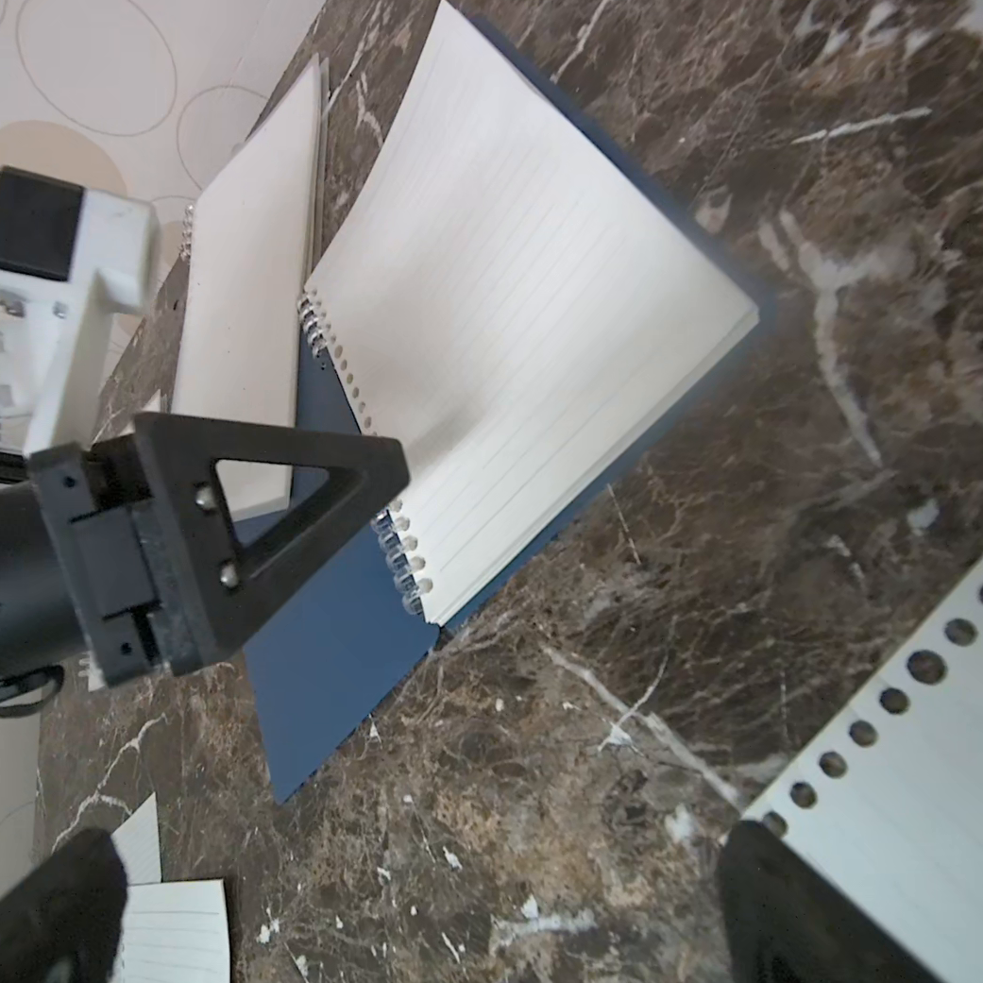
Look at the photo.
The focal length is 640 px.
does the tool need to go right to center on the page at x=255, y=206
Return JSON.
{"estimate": false}
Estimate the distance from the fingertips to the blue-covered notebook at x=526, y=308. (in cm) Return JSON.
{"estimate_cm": 18.8}
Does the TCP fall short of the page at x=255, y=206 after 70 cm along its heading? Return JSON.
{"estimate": false}
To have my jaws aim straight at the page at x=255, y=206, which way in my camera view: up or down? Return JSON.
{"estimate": "up"}
